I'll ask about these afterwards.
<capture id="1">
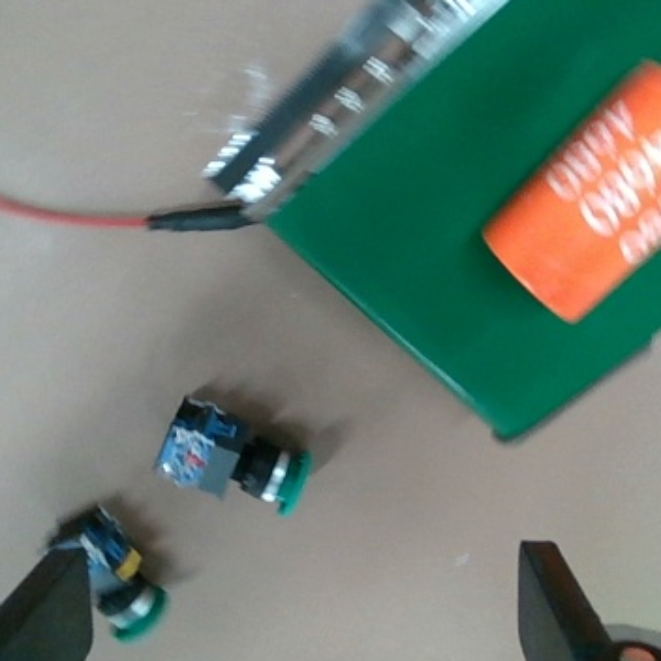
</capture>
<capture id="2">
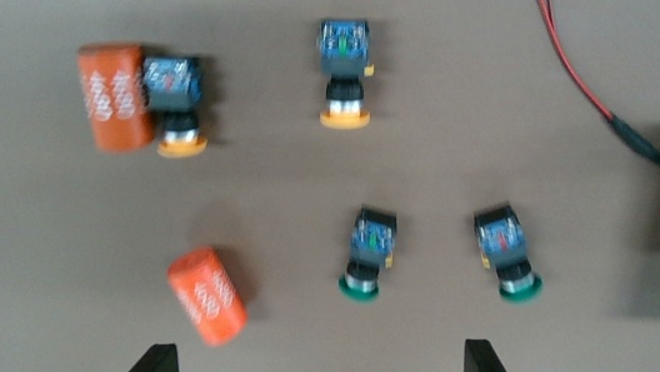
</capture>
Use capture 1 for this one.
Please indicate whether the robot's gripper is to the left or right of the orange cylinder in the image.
Left.
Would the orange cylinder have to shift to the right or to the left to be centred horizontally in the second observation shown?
Right.
